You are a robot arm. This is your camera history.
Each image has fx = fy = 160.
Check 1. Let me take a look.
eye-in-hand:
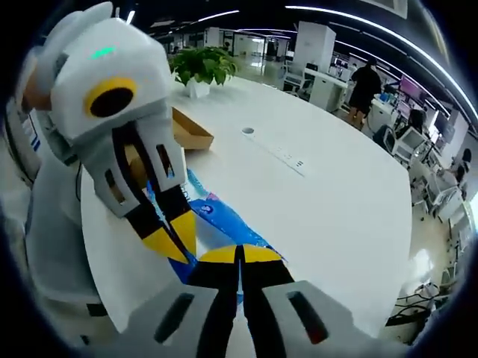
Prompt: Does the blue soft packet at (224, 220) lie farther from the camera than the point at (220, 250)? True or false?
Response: True.

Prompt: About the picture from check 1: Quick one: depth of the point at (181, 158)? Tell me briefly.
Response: I'd say 4.5 inches.

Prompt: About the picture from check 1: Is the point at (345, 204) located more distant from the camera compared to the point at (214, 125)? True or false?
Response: False.

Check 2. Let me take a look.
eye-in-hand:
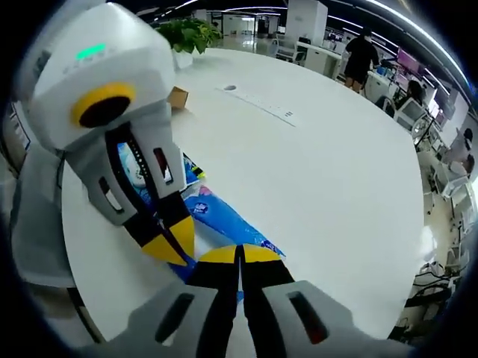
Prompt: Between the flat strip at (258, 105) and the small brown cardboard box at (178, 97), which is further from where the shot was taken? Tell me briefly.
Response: My answer is the flat strip.

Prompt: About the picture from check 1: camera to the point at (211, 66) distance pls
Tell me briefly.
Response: Roughly 22.7 inches from the viewpoint.

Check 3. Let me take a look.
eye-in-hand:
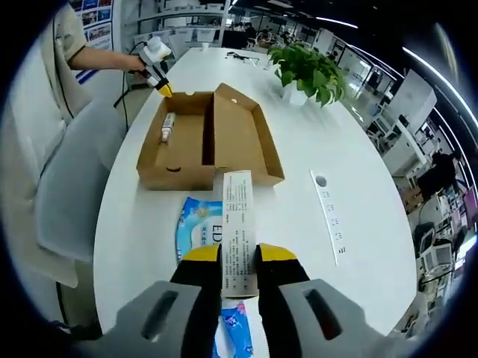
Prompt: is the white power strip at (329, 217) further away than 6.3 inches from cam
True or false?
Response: True.

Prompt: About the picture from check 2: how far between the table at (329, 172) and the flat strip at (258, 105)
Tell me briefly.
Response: ~9.5 inches

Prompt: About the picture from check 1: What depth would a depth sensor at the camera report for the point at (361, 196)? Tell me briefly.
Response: The camera is 13.9 inches from the point at (361, 196).

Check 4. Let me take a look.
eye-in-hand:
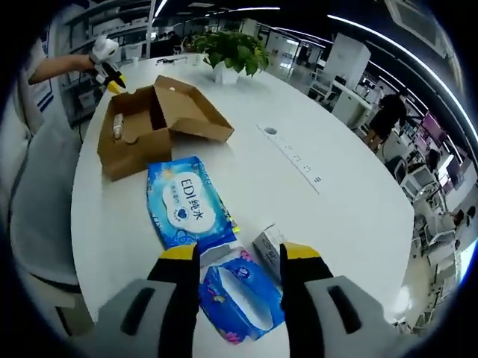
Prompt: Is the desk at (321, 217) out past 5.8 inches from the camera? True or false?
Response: True.

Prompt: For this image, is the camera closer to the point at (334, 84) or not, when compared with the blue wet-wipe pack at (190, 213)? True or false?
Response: False.

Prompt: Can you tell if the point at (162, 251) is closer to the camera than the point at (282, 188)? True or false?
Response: True.

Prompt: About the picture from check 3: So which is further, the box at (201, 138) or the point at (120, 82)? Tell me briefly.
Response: The point at (120, 82) is deeper.

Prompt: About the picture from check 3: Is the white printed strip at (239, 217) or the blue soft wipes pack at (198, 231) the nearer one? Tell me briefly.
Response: The white printed strip is nearer the lens.

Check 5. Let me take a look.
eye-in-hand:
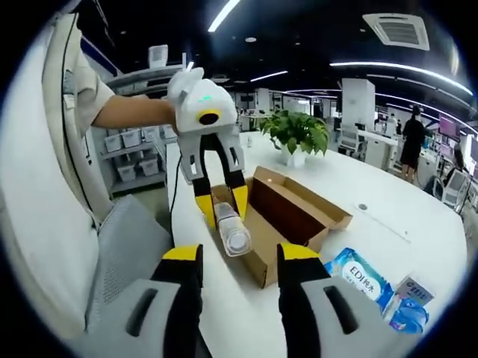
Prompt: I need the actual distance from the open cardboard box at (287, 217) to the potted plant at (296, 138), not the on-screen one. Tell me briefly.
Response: The distance is about 18.0 inches.

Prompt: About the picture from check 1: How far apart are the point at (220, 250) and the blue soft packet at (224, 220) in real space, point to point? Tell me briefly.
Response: About 2.3 inches apart.

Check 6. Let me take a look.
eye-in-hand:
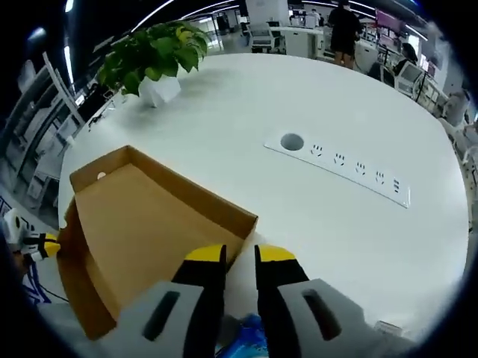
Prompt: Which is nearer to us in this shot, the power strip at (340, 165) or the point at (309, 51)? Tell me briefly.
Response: The power strip at (340, 165) is in front.

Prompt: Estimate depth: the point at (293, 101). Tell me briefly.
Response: The camera is 12.8 inches from the point at (293, 101).

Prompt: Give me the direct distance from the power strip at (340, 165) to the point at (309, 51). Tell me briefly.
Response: roughly 112.9 inches

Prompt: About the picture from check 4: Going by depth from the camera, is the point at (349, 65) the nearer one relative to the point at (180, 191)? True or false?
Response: False.

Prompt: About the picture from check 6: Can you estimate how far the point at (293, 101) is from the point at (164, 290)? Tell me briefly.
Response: Estimated: 15.5 inches.

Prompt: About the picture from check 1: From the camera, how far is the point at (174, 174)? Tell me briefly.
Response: I'd say 4.3 inches.

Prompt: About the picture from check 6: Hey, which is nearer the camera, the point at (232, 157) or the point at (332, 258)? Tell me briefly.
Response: Should be the point at (332, 258).

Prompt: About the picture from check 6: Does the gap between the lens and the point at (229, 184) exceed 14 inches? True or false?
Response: False.

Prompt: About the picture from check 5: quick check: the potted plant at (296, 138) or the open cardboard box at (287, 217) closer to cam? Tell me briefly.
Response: The open cardboard box, by the look of it.

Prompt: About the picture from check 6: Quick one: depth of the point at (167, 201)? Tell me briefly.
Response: I'd estimate 8.4 inches.

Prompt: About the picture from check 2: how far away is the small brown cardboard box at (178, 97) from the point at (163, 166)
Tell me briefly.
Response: Looks like 11.5 inches.

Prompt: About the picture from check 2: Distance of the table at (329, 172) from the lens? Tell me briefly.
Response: 10.0 inches from the camera.

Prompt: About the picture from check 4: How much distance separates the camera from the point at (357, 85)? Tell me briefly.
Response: The camera is 132.0 inches from the point at (357, 85).

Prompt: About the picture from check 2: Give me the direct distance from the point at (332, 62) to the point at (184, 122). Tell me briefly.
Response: Straight line: 125.2 inches.

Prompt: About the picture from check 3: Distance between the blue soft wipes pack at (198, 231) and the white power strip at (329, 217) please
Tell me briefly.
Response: 12.8 inches

